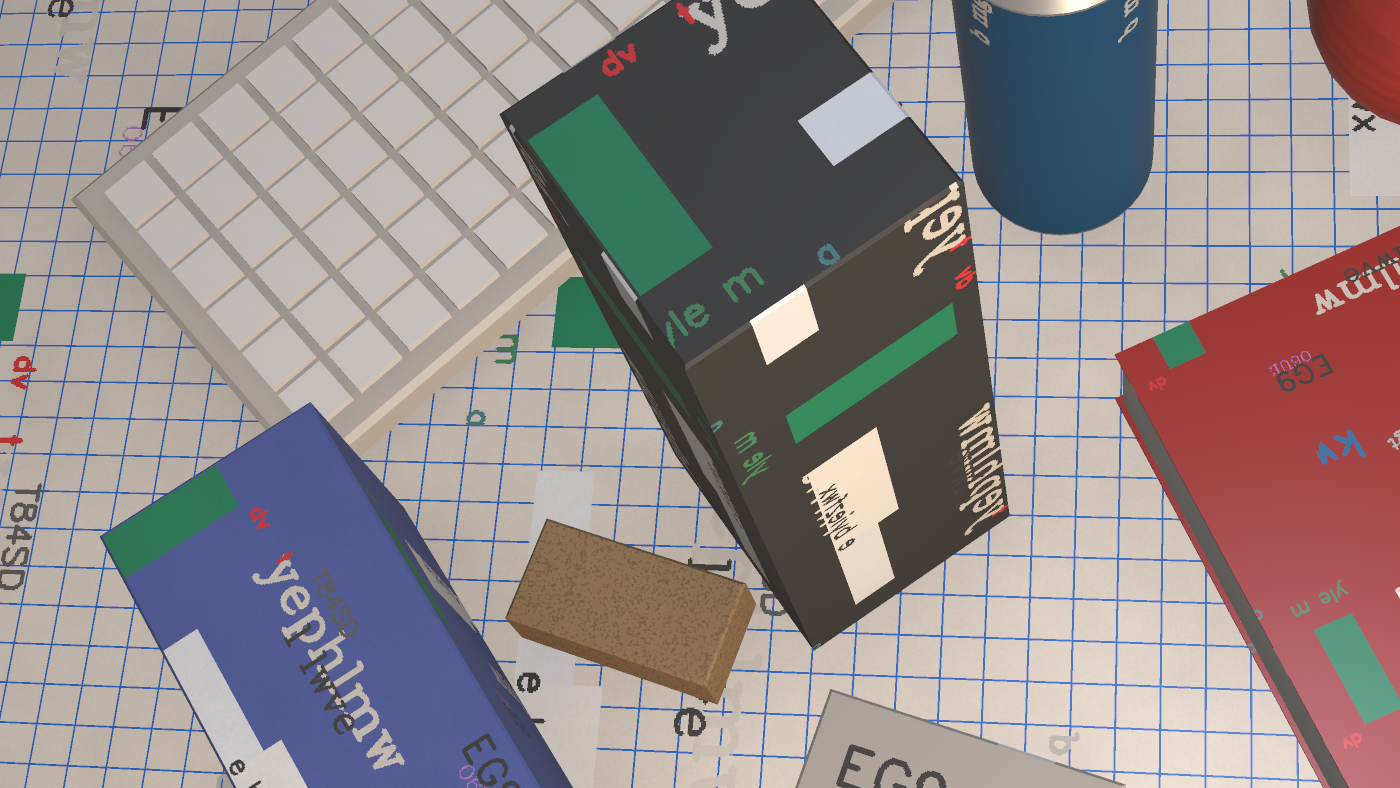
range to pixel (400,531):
62.5 cm
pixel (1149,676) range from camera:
63.3 cm
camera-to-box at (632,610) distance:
64.1 cm
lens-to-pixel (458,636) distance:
59.8 cm
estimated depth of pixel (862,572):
62.0 cm
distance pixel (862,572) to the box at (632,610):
6.7 cm
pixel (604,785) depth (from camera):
64.7 cm
